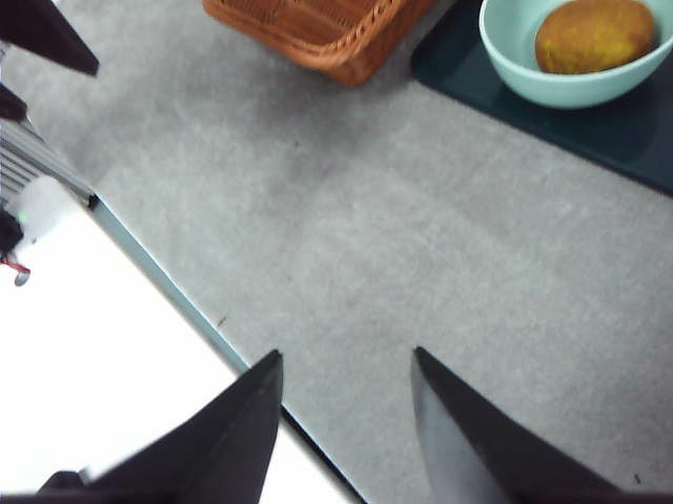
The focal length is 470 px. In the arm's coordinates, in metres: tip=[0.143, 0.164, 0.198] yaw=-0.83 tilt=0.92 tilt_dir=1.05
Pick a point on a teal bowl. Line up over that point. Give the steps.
Teal bowl: at (510, 23)
Going straight down, the gripper lands at: (460, 442)
Gap right in the picture ≈ 0.071 m
Gap up in the picture ≈ 0.264 m
Picture right, in the arm's axes = (cos(yaw), sin(yaw)) = (cos(-0.83), sin(-0.83)) = (0.675, -0.738)
Picture up, in the arm's axes = (-sin(yaw), cos(yaw)) = (0.738, 0.675)
Move = gap right * picture right + gap up * picture up = 0.071 * (0.675, -0.738) + 0.264 * (0.738, 0.675) = (0.243, 0.126) m
Goal = tip + move = (0.143, 0.164) + (0.243, 0.126) = (0.386, 0.290) m
Distance to move = sqrt(0.243^2 + 0.126^2) = 0.274 m
Already lined up (within 0.02 m)? 0.274 >= 0.02, so no
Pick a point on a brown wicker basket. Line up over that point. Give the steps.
Brown wicker basket: at (353, 42)
Going straight down, the gripper lands at: (460, 442)
Gap right in the picture ≈ -0.035 m
Gap up in the picture ≈ 0.261 m
Picture right, in the arm's axes = (cos(yaw), sin(yaw)) = (cos(-0.83), sin(-0.83)) = (0.675, -0.738)
Picture up, in the arm's axes = (-sin(yaw), cos(yaw)) = (0.738, 0.675)
Move = gap right * picture right + gap up * picture up = -0.035 * (0.675, -0.738) + 0.261 * (0.738, 0.675) = (0.169, 0.202) m
Goal = tip + move = (0.143, 0.164) + (0.169, 0.202) = (0.312, 0.366) m
Distance to move = sqrt(0.169^2 + 0.202^2) = 0.263 m
Already lined up (within 0.02 m)? 0.263 >= 0.02, so no
